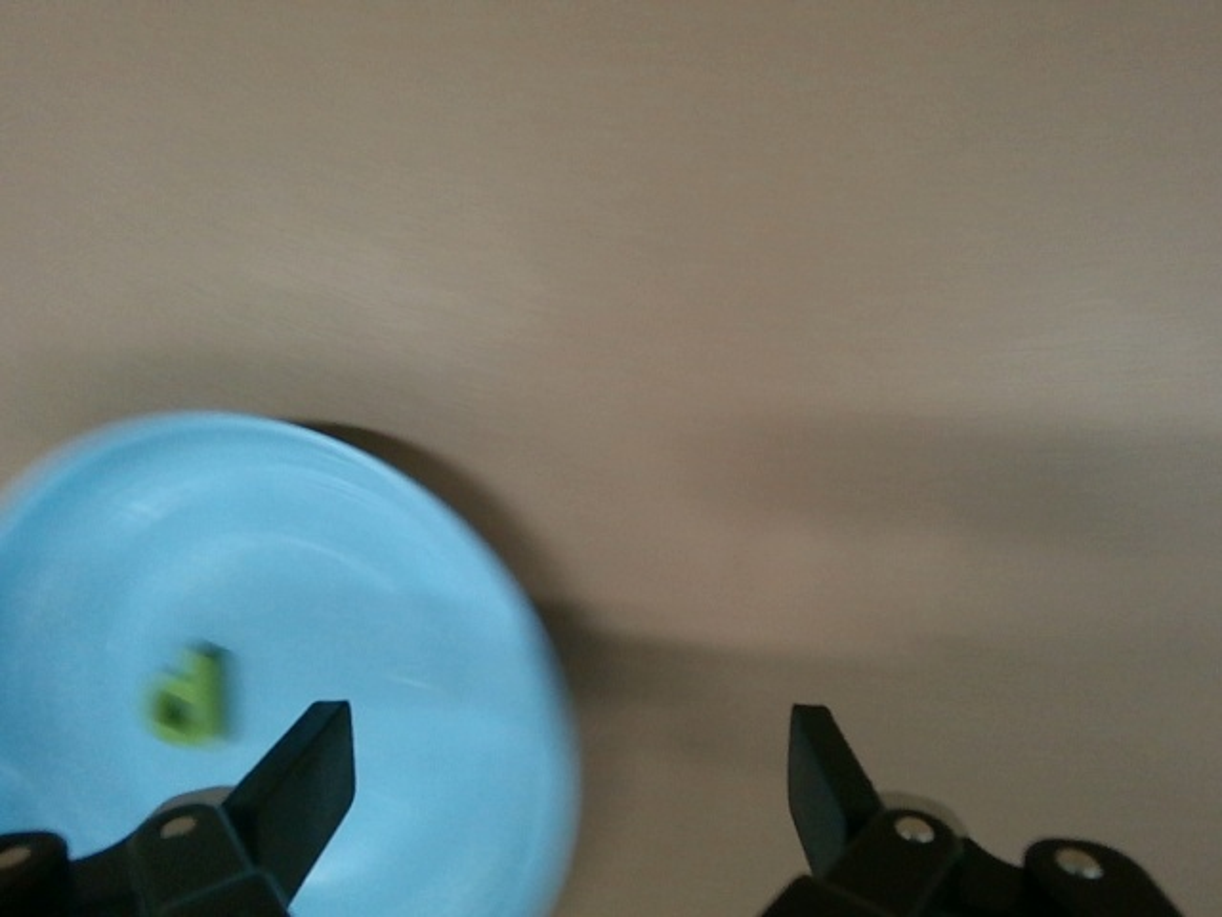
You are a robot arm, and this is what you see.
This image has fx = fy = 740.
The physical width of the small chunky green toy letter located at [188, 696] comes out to 23 millimetres.
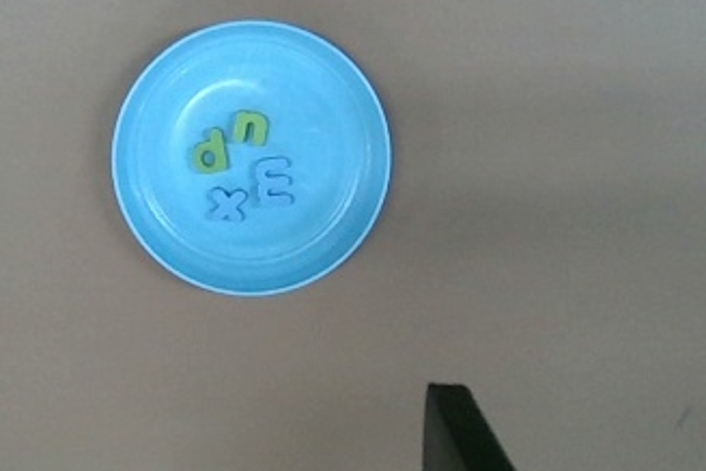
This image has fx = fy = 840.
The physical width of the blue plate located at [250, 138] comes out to 200 millimetres.
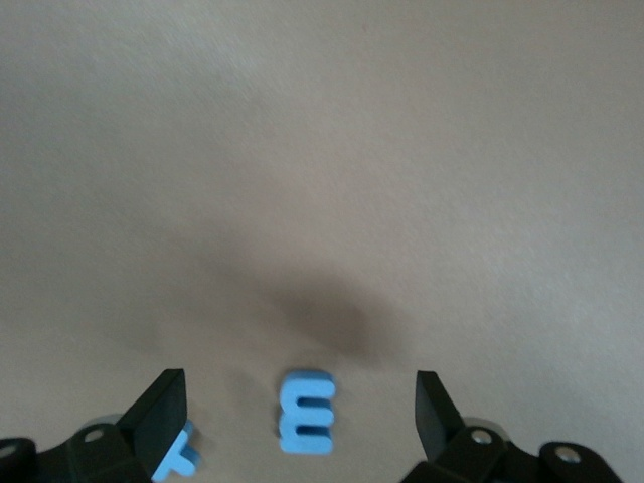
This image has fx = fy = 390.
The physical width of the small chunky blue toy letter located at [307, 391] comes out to 22 millimetres.
